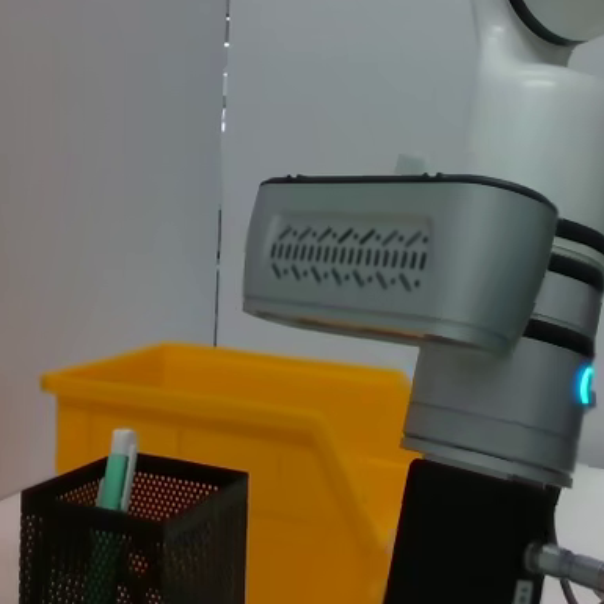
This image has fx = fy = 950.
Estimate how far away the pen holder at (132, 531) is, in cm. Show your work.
Actual size ~ 9.5 cm
Opposite edges: (22, 529), (245, 529)
Size in the image = 245 - 22 = 223 px
Depth = focal length * actual size / size in the image = 950 * 9.5 / 223 = 40.5 cm
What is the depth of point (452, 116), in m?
0.908
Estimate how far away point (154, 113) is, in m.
0.874
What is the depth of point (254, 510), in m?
0.523
